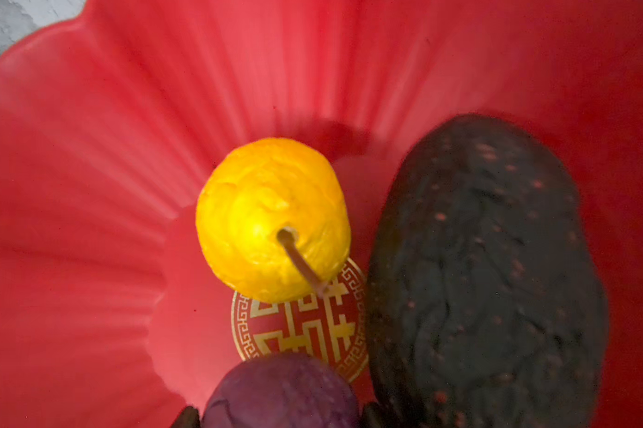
<question>In a mirrored, selfie-style preview of this shot, which way from the gold emblem is the dark avocado-like fruit at [486, 316]: right or left?</question>
<answer>left</answer>
<question>If the dark avocado-like fruit at [486, 316] stays put and the gold emblem is nudged sideways toward it, is the gold emblem nudged right or left?</question>
<answer>right</answer>
<question>Suppose a lens blur is added that grows stronger with distance from the camera. Which of the dark avocado-like fruit at [486, 316] or the gold emblem would be less blurred?</question>
<answer>the dark avocado-like fruit</answer>
